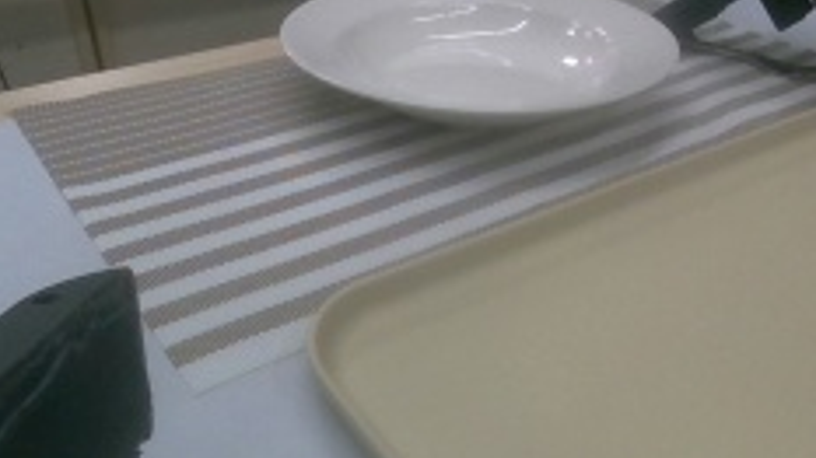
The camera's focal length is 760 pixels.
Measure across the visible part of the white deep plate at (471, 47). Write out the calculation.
Real span ≈ 20.5 cm
Edge pixels: (281, 33), (672, 65)
Span in pixels = sqrt((672 - 281)^2 + (65 - 33)^2) = 392 px
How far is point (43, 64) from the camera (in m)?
1.382
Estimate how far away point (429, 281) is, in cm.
27.5
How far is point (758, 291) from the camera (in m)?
0.280
